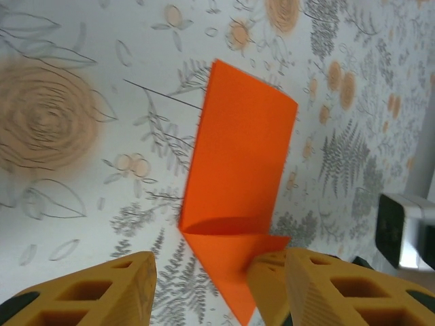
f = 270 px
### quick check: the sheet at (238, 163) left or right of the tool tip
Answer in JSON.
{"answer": "right"}

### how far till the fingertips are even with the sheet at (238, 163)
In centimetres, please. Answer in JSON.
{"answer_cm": 9.9}

